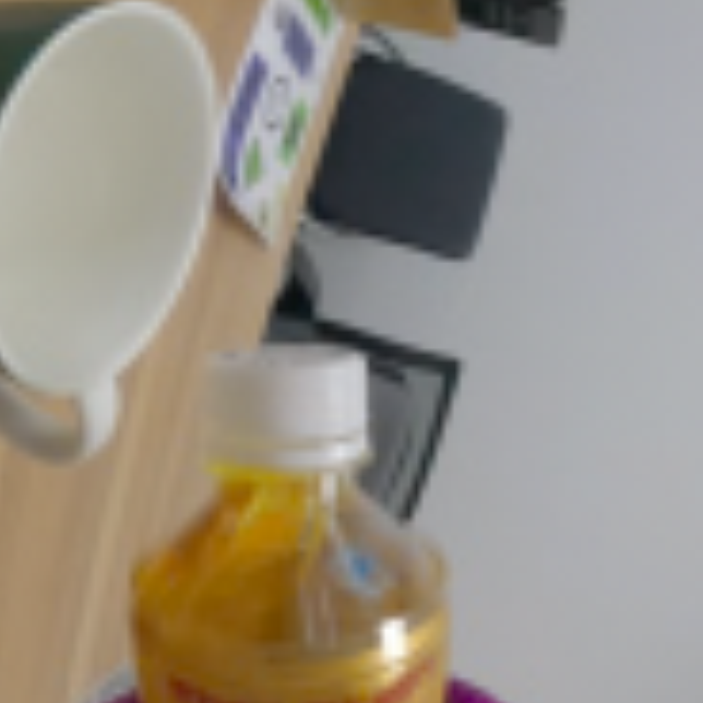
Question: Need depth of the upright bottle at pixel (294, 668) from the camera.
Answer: 8.4 centimeters

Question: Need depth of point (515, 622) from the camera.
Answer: 156.5 centimeters

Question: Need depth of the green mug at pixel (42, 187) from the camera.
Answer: 16.9 centimeters

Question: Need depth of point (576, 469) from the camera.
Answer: 153.4 centimeters

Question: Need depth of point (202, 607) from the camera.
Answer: 9.1 centimeters

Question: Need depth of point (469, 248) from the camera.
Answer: 133.9 centimeters

